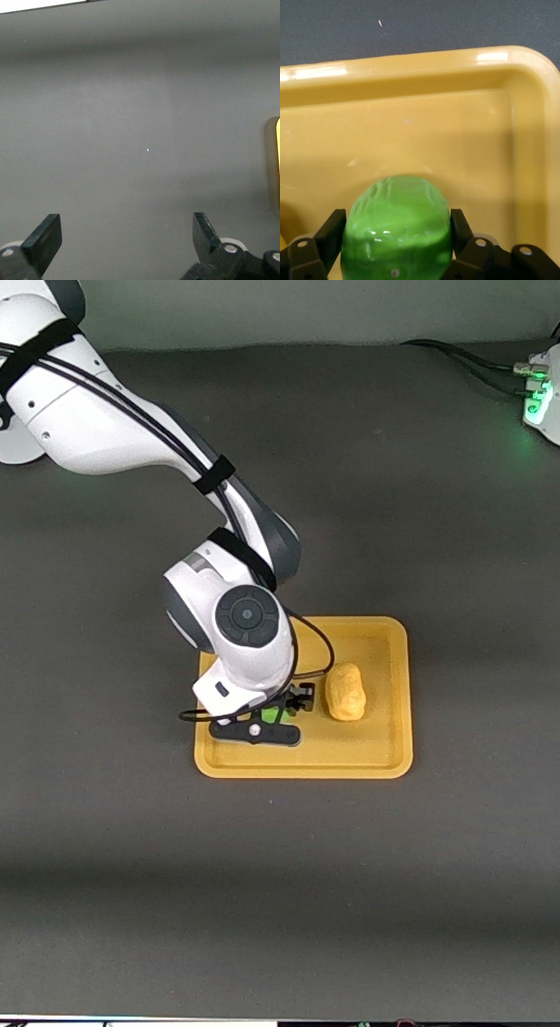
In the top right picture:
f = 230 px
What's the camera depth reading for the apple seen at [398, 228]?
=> The depth is 0.116 m.
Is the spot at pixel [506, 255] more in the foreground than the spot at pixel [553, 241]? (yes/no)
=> yes
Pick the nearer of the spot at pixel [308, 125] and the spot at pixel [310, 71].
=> The spot at pixel [310, 71] is closer to the camera.
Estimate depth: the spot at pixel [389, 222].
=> That's 0.117 m.
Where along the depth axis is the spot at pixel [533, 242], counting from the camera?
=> The camera is 0.174 m from the spot at pixel [533, 242].
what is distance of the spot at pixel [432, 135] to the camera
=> It's about 0.173 m away.
